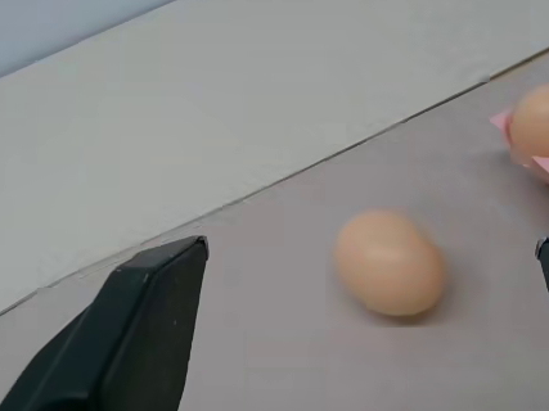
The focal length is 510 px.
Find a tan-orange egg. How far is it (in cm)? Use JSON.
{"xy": [390, 263], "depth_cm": 17.7}
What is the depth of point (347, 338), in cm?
18.7
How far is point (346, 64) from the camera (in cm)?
33.2
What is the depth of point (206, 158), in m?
0.296
